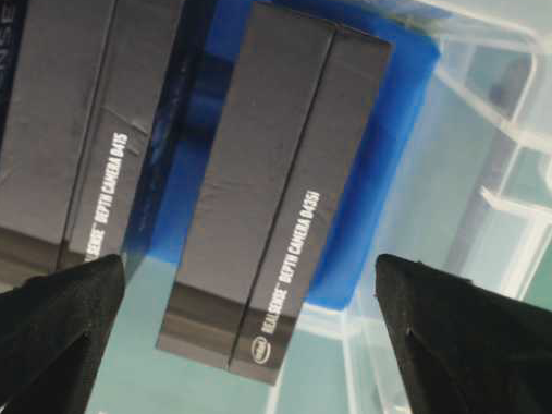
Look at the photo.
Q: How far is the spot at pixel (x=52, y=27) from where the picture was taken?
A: ~263 millimetres
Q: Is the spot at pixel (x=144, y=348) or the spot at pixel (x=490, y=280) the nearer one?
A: the spot at pixel (x=490, y=280)
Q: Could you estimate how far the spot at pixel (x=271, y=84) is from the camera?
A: ~264 millimetres
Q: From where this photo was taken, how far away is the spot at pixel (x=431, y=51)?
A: ~336 millimetres
